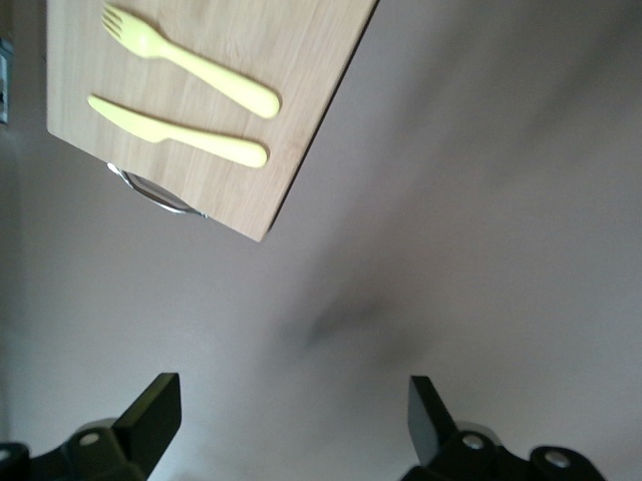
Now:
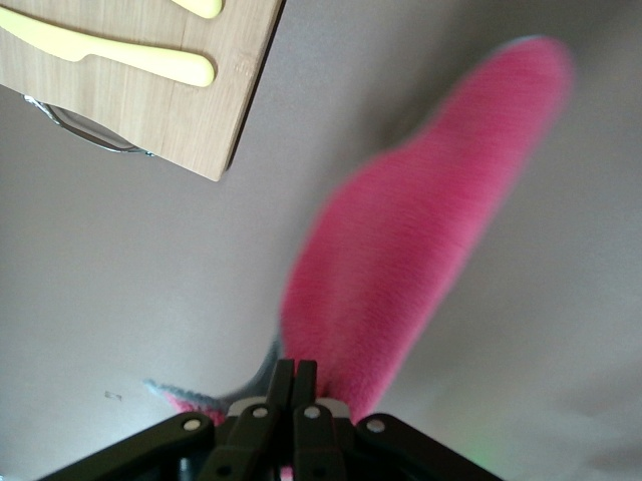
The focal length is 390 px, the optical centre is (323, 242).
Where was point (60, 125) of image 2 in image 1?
[132, 187]
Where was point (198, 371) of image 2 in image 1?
[221, 406]
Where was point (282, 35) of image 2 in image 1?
[324, 130]
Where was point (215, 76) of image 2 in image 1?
[267, 160]
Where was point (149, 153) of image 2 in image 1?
[204, 215]
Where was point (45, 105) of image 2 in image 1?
[123, 172]
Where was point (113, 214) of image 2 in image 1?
[165, 261]
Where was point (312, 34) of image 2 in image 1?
[349, 131]
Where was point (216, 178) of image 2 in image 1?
[258, 239]
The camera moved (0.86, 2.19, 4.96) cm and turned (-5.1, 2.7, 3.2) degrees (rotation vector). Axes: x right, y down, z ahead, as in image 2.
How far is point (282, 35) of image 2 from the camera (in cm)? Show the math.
Match in image 1: (324, 130)
Lens distortion: small
With the camera's turn undone = (324, 130) rotated by (5.1, -2.7, -3.2) degrees = (298, 92)
Disparity in y = 92 - 35 = 57 px
Pixels from centre = 92 - 242 = -150 px
Depth = (focal length * move down - pixels from centre * move ahead) / disparity = (390 * 2.19 - (-150) * 4.96) / 57 = (854.1 - (-744)) / 57 = 1598.1 / 57 = 28.0 cm
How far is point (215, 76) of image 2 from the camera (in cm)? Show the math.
Match in image 1: (267, 160)
Lens distortion: small
With the camera's turn undone = (267, 160) rotated by (5.1, -2.7, -3.2) degrees = (241, 126)
Disparity in y = 126 - 76 = 50 px
Pixels from centre = 126 - 242 = -116 px
Depth = (focal length * move down - pixels from centre * move ahead) / disparity = (390 * 2.19 - (-116) * 4.96) / 50 = (854.1 - (-575.36)) / 50 = 1429.46 / 50 = 28.6 cm
